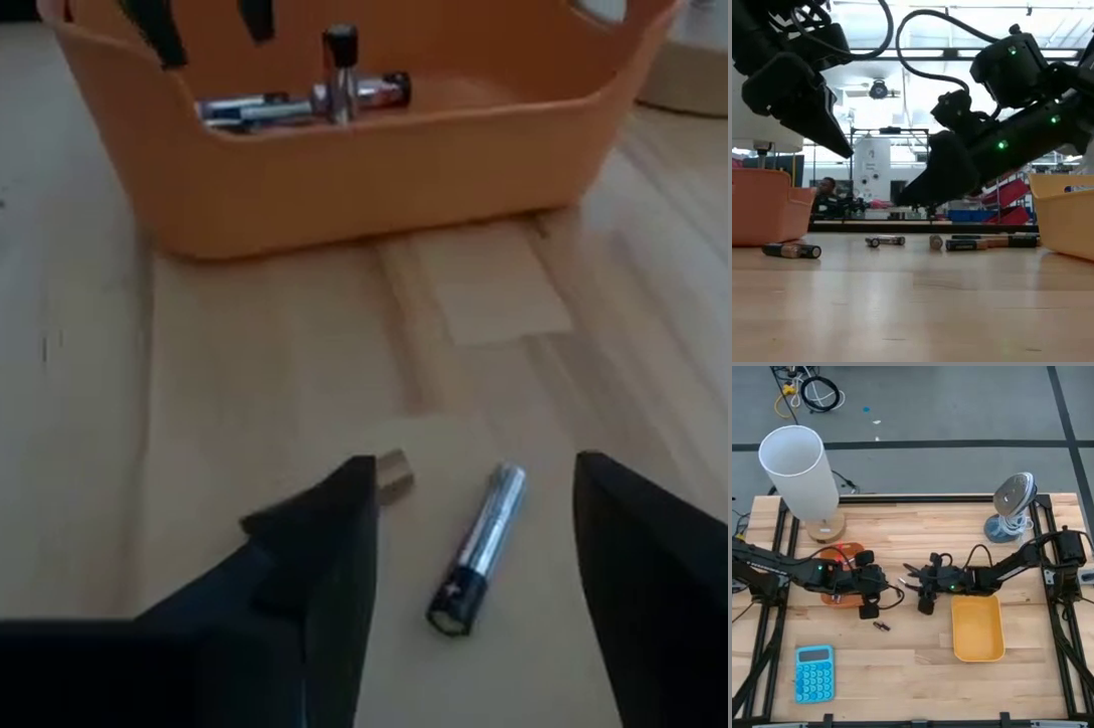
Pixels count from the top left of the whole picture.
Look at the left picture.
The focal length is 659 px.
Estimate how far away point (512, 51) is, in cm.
31.1
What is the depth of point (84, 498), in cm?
16.2
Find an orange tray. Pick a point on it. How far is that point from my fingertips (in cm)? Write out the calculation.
Where the fingertips would meet: pixel (460, 480), depth ~ 10.9 cm
Orange tray: pixel (350, 150), depth ~ 20.3 cm
Forward = object depth - fingertip depth = 20.3 - 10.9 = 9.4 cm
Right of the fingertips ~ -2.5 cm
Down from the fingertips ~ -8.6 cm
Straight-line distance = sqrt(forward**2 + right**2 + down**2) = sqrt(9.4**2 + (-2.5)**2 + (-8.6)**2) = 13.0 cm
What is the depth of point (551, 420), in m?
0.188
